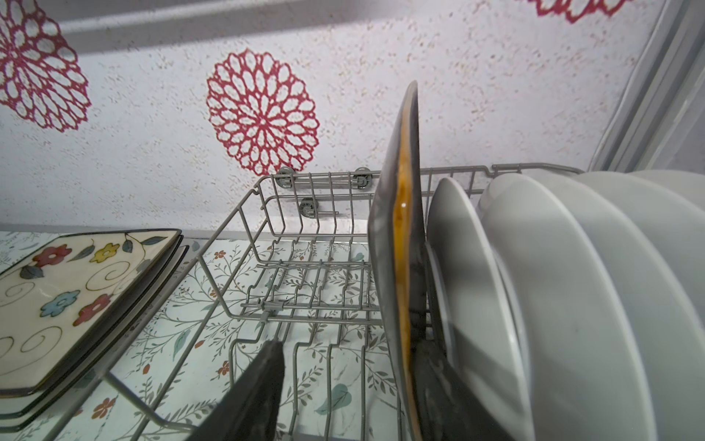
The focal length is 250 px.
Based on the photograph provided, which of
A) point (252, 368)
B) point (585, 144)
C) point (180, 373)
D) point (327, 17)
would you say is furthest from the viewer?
point (585, 144)

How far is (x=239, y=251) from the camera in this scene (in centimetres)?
39.1

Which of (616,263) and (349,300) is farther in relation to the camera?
(349,300)

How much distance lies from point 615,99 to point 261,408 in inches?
17.00

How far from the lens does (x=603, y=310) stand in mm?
86

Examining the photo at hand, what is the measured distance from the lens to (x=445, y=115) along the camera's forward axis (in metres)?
0.321

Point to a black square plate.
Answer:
[393,229]

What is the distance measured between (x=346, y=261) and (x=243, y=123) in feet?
0.808

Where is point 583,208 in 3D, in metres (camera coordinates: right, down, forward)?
(0.105, -0.002, 0.111)

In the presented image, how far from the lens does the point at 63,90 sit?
1.254 ft

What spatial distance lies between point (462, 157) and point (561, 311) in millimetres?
284

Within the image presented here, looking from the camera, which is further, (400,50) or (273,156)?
(273,156)

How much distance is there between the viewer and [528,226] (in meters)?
0.117

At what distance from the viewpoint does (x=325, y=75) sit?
0.319 m

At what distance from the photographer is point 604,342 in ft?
0.277

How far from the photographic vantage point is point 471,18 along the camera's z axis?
26.6cm

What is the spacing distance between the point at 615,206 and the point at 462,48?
24.6 centimetres

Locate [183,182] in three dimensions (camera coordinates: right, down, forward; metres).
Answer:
(-0.299, -0.053, 0.443)
